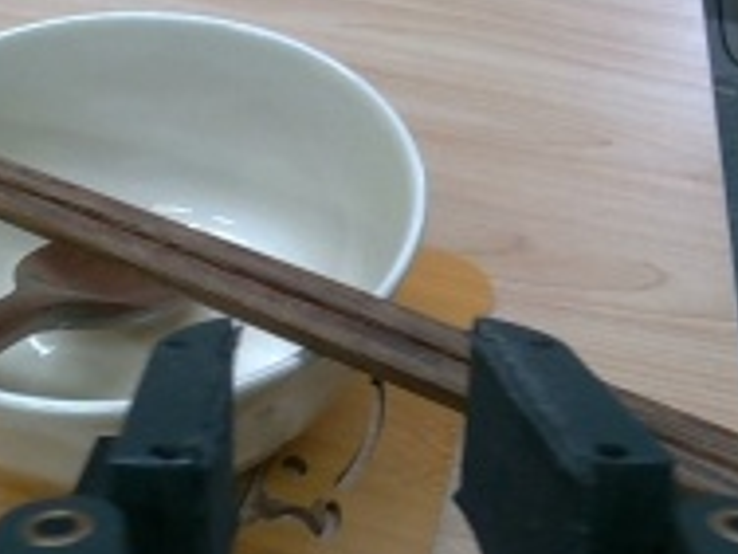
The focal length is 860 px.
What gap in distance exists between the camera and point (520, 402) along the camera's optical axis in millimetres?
84

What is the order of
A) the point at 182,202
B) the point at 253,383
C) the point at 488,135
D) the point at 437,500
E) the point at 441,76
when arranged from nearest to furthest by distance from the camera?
the point at 253,383 < the point at 437,500 < the point at 182,202 < the point at 488,135 < the point at 441,76

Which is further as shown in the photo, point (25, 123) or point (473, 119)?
point (473, 119)

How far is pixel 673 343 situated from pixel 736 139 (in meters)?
1.236

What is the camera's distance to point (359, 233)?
200 mm

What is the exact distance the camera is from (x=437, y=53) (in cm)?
34.2

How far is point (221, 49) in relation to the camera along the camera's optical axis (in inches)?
8.34

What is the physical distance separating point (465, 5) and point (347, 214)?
196 mm

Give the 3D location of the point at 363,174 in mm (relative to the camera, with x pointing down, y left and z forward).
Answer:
(-23, 2, 199)

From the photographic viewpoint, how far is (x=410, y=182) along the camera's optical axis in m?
0.177

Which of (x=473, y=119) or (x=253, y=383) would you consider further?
(x=473, y=119)

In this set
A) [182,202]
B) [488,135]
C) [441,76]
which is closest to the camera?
[182,202]

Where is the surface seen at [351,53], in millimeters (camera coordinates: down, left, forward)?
(-86, 8, 336)

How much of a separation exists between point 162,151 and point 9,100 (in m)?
0.041

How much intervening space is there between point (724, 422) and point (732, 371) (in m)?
0.019

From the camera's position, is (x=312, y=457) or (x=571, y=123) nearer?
(x=312, y=457)

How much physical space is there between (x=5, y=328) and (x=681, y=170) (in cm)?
24.1

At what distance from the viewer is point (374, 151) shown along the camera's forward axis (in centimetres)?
19.5

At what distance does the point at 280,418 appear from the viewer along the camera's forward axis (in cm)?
15.7

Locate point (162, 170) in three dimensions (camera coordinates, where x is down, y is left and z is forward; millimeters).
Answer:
(-28, 56, 226)

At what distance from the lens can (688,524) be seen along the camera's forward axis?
2.77 inches

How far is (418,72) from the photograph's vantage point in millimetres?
330
